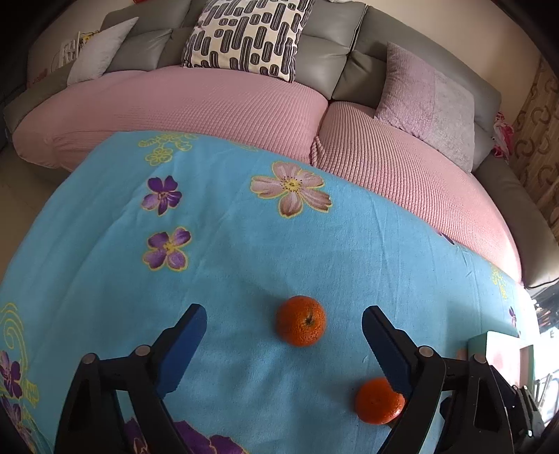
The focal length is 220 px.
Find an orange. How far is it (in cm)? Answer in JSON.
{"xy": [299, 319], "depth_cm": 13.6}
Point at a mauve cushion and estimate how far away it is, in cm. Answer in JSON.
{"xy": [422, 103], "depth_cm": 43.2}
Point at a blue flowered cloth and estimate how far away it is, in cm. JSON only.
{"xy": [164, 222], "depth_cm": 16.8}
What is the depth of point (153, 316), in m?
0.128
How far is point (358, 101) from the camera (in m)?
0.617
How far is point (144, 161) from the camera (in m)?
0.198
